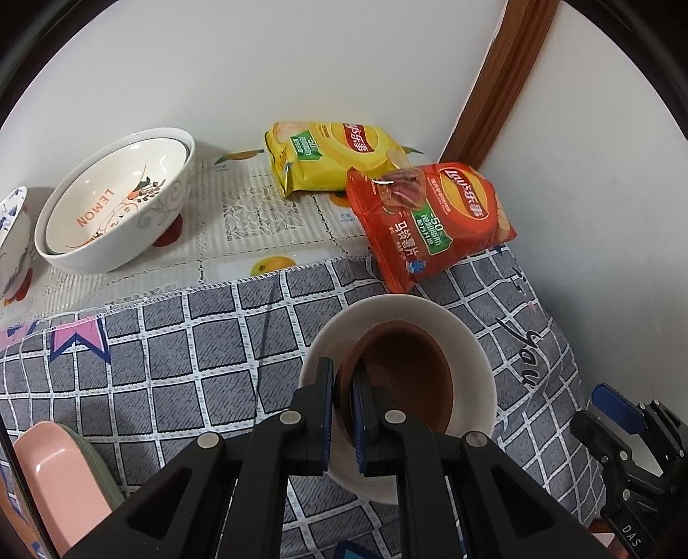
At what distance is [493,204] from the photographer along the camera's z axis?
0.791ft

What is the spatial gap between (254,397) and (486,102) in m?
0.53

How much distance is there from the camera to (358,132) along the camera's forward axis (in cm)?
27.4

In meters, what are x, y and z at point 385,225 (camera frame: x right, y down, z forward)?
(0.037, -0.060, 0.208)

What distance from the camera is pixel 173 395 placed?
154 mm

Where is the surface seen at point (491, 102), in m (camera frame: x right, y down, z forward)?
(0.263, -0.339, 0.303)

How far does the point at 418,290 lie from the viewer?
23.9 centimetres

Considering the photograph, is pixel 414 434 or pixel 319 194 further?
pixel 319 194

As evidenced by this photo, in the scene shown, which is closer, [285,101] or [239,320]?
[239,320]

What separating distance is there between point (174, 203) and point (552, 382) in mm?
409

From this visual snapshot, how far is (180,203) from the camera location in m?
0.19

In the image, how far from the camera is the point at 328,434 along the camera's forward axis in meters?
0.07

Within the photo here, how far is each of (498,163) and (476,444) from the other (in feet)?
1.63

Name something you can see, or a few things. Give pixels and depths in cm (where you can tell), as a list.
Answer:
- pink dish (56, 486)
- blue-patterned bowl (13, 240)
- white bowl (473, 344): 15.6 cm
- brown saucer (409, 379): 13.6 cm

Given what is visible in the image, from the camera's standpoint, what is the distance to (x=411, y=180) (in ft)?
0.70

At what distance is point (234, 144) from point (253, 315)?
0.844 feet

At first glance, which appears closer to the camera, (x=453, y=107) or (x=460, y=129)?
(x=453, y=107)

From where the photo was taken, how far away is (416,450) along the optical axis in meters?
0.06
